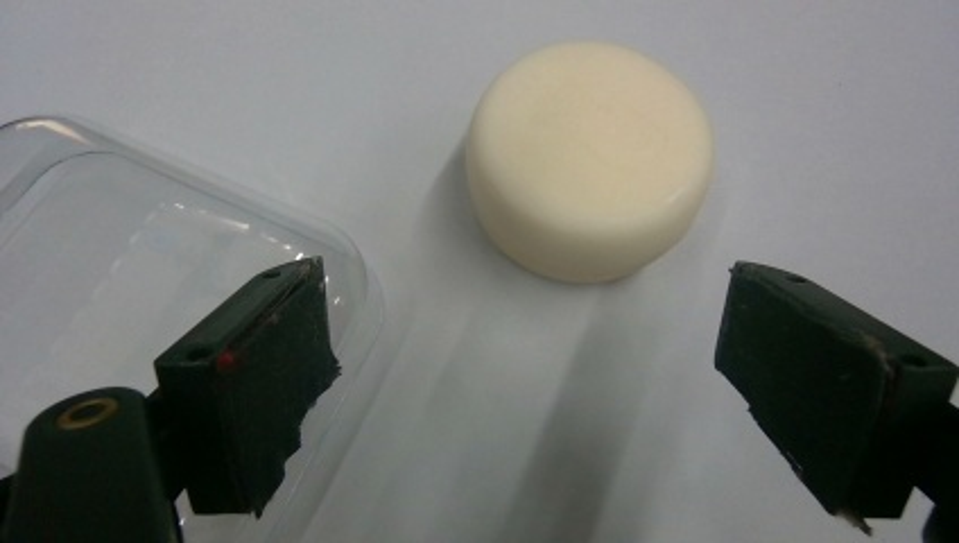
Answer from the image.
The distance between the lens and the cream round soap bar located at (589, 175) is 12.1 centimeters.
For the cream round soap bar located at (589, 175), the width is 6.2 centimeters.
